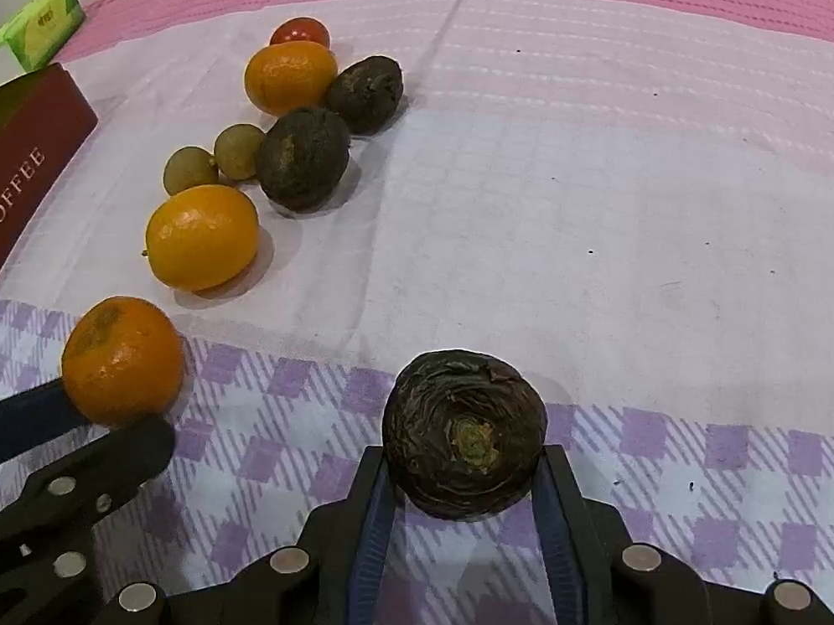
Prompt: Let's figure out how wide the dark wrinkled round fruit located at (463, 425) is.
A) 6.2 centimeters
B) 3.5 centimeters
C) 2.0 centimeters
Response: B

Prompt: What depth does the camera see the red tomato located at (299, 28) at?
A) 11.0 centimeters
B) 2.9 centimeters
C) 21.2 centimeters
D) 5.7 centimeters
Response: C

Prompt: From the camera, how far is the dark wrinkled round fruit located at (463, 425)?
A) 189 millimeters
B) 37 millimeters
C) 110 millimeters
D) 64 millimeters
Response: C

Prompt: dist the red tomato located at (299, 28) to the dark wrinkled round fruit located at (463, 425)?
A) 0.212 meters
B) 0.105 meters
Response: A

